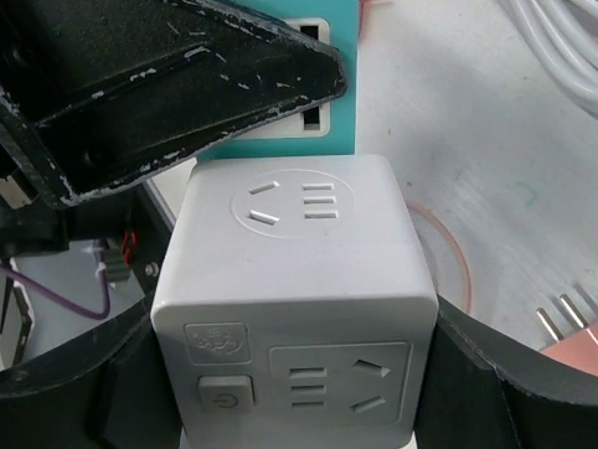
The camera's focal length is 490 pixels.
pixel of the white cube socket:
x=294, y=306
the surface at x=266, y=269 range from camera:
10 cm
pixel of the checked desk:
no checked desk visible
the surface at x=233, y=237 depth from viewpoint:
11 cm
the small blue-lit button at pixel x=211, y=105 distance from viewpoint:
small blue-lit button not found
